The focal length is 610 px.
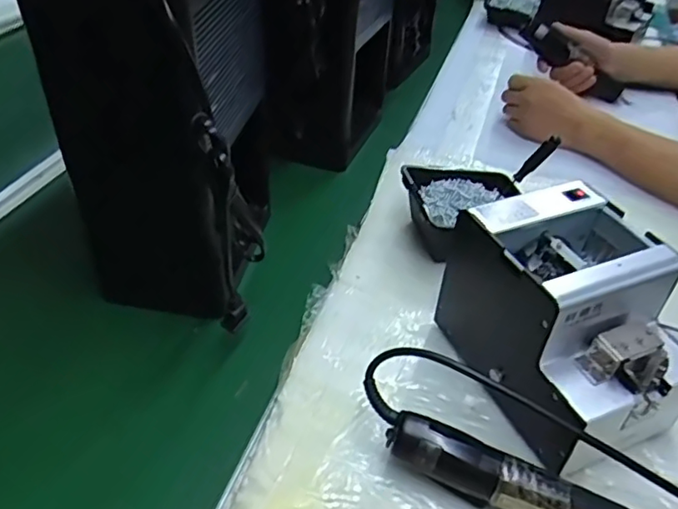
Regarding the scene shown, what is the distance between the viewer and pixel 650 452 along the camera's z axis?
1.625 feet

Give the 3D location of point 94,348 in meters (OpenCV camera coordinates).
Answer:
(-0.290, 0.111, 0.716)

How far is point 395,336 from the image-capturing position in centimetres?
58.9

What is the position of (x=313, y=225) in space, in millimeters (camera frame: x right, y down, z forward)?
(-32, -37, 768)

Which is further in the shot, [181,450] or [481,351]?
[181,450]

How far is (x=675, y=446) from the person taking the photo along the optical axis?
1.653ft

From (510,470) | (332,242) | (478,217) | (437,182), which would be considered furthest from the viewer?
(332,242)

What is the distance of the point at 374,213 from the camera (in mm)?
722

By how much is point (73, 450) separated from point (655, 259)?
648 millimetres

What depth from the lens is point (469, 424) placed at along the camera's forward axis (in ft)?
1.681

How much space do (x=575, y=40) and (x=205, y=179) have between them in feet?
2.423

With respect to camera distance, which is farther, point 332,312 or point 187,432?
point 187,432

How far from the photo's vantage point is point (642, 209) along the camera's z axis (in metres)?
0.772

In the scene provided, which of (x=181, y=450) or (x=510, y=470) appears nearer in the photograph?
(x=510, y=470)

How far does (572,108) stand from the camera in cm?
89.9

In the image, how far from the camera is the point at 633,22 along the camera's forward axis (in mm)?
1067

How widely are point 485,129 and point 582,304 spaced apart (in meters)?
0.514

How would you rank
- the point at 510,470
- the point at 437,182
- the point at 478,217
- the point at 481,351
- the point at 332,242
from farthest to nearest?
the point at 332,242, the point at 437,182, the point at 481,351, the point at 478,217, the point at 510,470

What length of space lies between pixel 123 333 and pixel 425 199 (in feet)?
1.270

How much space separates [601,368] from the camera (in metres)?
0.453

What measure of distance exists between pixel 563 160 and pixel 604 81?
228 millimetres

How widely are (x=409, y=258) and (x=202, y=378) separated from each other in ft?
0.928

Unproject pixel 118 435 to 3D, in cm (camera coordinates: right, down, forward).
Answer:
(-26.3, 21.6, 72.1)
